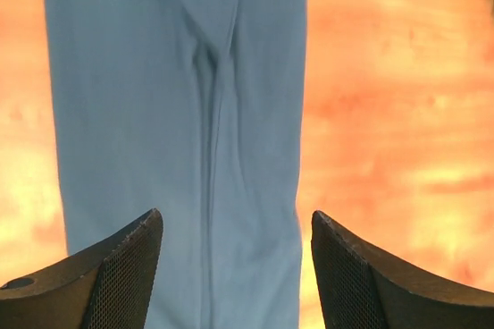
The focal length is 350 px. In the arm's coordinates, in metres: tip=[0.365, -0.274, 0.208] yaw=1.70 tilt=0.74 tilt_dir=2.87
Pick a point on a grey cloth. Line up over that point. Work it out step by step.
Grey cloth: at (177, 51)
Going straight down, the gripper lands at: (168, 156)
Offset right in the picture ≈ 0.009 m
Offset up in the picture ≈ 0.094 m
Picture right, in the arm's axes = (cos(yaw), sin(yaw)) = (cos(1.70), sin(1.70)) = (-0.129, 0.992)
Picture up, in the arm's axes = (-sin(yaw), cos(yaw)) = (-0.992, -0.129)
Move = offset right * picture right + offset up * picture up = 0.009 * (-0.129, 0.992) + 0.094 * (-0.992, -0.129) = (-0.094, -0.003) m
New position = tip + move = (0.365, -0.274) + (-0.094, -0.003) = (0.271, -0.277) m
Length of the move = sqrt((-0.094)^2 + (-0.003)^2) = 0.094 m
Lined up already (within 0.02 m)? 0.094 >= 0.02, so no
